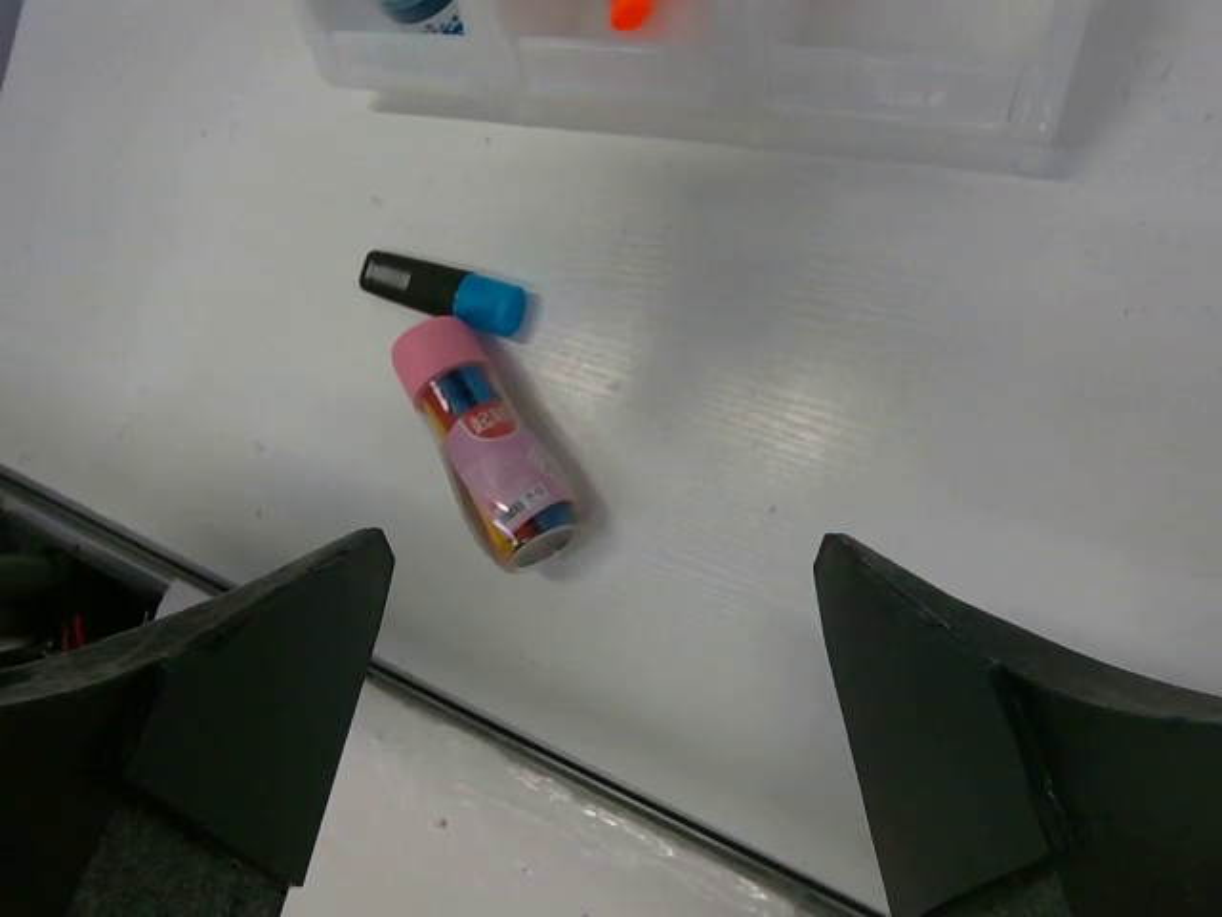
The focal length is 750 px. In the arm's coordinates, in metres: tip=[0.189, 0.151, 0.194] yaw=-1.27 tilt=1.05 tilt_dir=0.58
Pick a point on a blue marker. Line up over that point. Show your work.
Blue marker: pixel (443, 291)
Where the gripper would land: (803, 546)
Offset right in the picture ≈ -0.174 m
Offset up in the picture ≈ 0.126 m
Picture right, in the arm's axes = (cos(yaw), sin(yaw)) = (cos(-1.27), sin(-1.27)) = (0.296, -0.955)
Picture up, in the arm's axes = (-sin(yaw), cos(yaw)) = (0.955, 0.296)
Move = offset right × picture right + offset up × picture up = -0.174 × (0.296, -0.955) + 0.126 × (0.955, 0.296) = (0.069, 0.203) m
New position = tip + move = (0.189, 0.151) + (0.069, 0.203) = (0.258, 0.354) m
Length of the move = √(0.069² + 0.203²) = 0.214 m
Lined up to begin with (within 0.02 m)? 0.214 ≥ 0.02, so no
